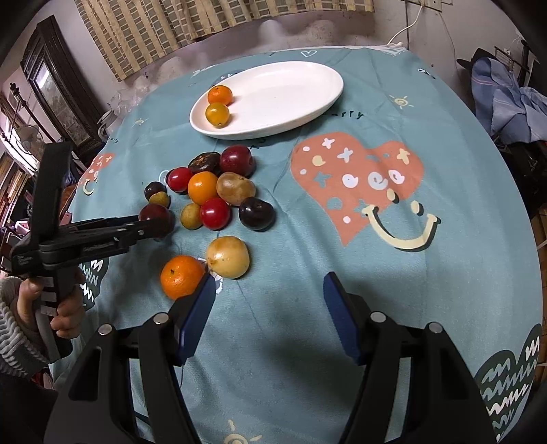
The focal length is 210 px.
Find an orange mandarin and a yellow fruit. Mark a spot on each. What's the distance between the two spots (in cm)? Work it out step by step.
Orange mandarin: at (182, 276), depth ~ 16.6 cm
Yellow fruit: at (228, 256), depth ~ 16.4 cm
Offset in the image plane ~ 4.7 cm
Depth offset = 16.6 - 16.4 = 0.2 cm
Total distance = sqrt(offset in the image plane**2 + depth offset**2) = sqrt(4.7**2 + 0.2**2) = 4.7 cm
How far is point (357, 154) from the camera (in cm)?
20.7
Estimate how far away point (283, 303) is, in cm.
16.1
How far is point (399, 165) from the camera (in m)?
0.19
